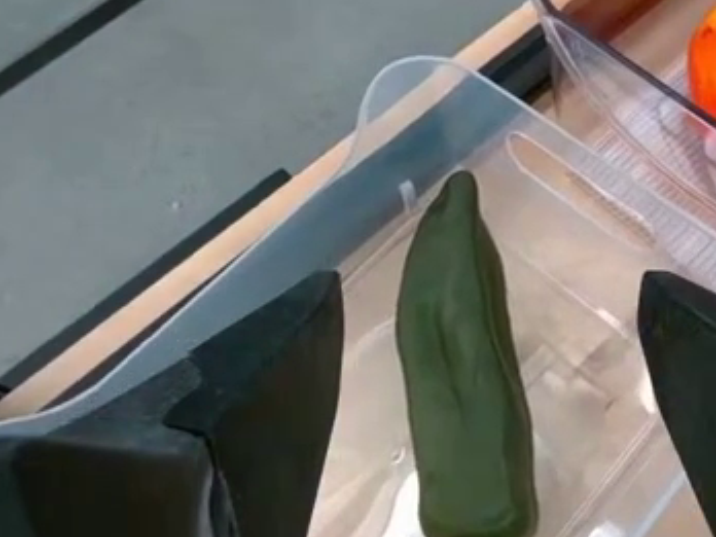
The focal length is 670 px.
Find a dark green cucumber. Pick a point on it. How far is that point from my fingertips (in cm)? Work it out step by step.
Where the fingertips would meet: at (491, 306), depth ~ 11.0 cm
Dark green cucumber: at (468, 406), depth ~ 20.4 cm
Forward = object depth - fingertip depth = 20.4 - 11.0 = 9.4 cm
Right of the fingertips ~ 0.2 cm
Down from the fingertips ~ 4.7 cm
Distance = sqrt(forward**2 + right**2 + down**2) = sqrt(9.4**2 + 0.2**2 + 4.7**2) = 10.5 cm
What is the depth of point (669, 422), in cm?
9.6
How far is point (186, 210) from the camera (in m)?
1.302
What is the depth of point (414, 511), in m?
0.225
